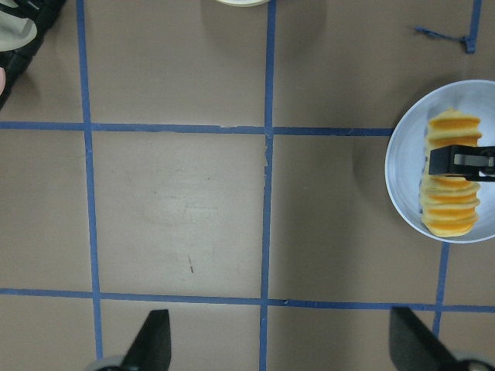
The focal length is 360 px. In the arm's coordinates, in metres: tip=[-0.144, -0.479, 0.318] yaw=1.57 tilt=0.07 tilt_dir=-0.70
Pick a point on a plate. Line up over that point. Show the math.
Plate: pixel (402, 170)
Going straight down, the gripper lands at: (270, 190)
Offset right in the image: about 0.171 m
Offset up in the image: about 0.028 m
Image right, in the arm's axes = (cos(yaw), sin(yaw)) = (cos(1.57), sin(1.57)) = (0.001, 1.000)
Image up, in the arm's axes = (-sin(yaw), cos(yaw)) = (-1.000, 0.001)
Move = offset right * image right + offset up * image up = 0.171 * (0.001, 1.000) + 0.028 * (-1.000, 0.001) = (-0.028, 0.171) m
Goal = tip + move = (-0.144, -0.479) + (-0.028, 0.171) = (-0.172, -0.308) m
Length of the move = sqrt((-0.028)^2 + 0.171^2) = 0.173 m
Lined up before moving (within 0.02 m)? 0.173 >= 0.02, so no
